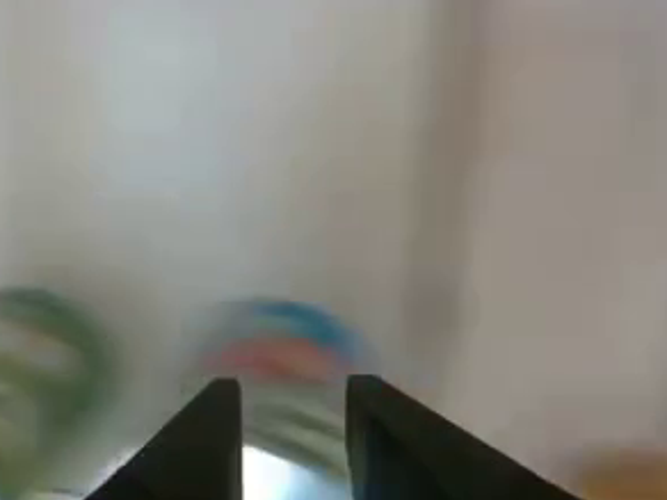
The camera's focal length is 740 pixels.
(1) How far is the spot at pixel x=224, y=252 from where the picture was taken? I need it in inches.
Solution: 11.7
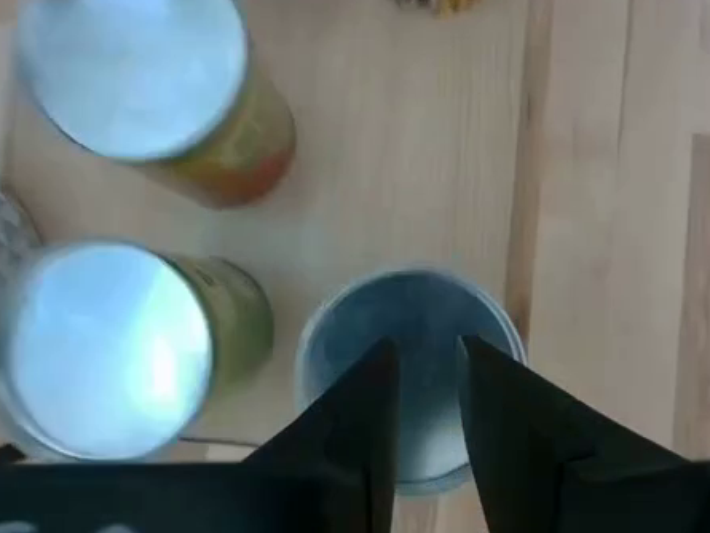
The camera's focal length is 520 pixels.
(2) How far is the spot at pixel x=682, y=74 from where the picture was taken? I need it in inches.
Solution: 11.6
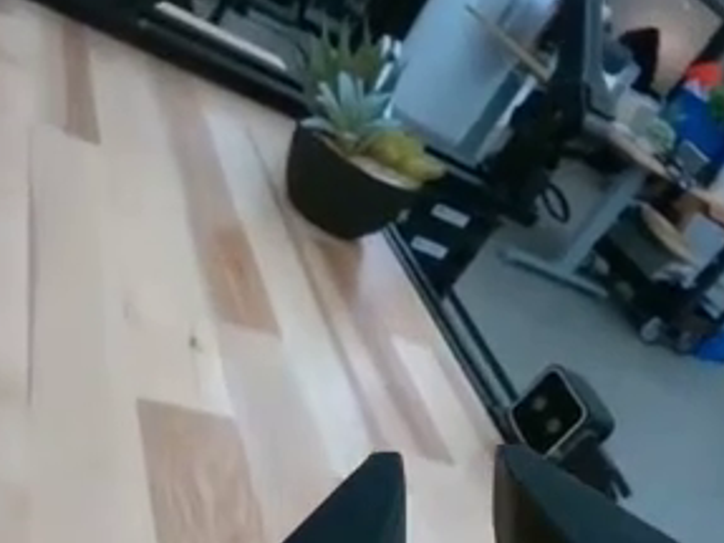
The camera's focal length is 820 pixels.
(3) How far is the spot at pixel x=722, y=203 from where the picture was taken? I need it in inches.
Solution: 138.7
